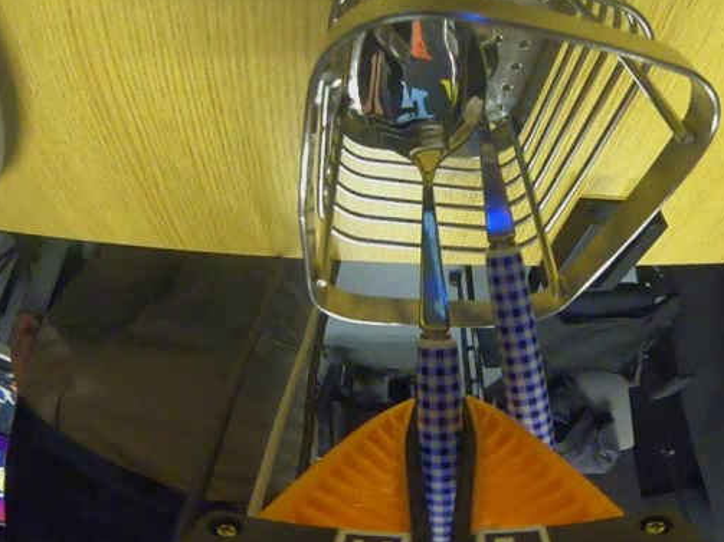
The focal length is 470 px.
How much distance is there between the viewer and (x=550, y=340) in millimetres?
1017

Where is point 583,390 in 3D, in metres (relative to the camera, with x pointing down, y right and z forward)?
(0.363, 0.542, 1.068)

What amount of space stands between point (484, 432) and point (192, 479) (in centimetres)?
31.8

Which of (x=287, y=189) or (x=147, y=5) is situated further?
(x=287, y=189)

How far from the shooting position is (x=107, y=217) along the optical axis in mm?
263

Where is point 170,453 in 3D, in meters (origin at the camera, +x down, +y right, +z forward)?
(0.180, -0.168, 0.352)

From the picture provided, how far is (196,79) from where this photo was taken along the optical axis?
0.174 meters

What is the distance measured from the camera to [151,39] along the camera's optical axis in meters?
0.155

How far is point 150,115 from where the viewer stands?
0.192 metres

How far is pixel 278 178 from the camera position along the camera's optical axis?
0.751ft

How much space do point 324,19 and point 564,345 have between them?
1.048m

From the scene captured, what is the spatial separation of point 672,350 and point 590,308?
0.252m

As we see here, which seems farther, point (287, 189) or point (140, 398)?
point (140, 398)

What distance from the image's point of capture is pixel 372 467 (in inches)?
4.18

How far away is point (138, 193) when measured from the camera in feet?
0.790

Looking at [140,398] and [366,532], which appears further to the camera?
[140,398]

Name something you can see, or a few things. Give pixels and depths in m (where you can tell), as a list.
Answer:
- spoon [438, 403]: 0.122 m
- fork [518, 345]
- wire cutlery holder [664, 86]

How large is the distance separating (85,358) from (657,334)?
1.159m
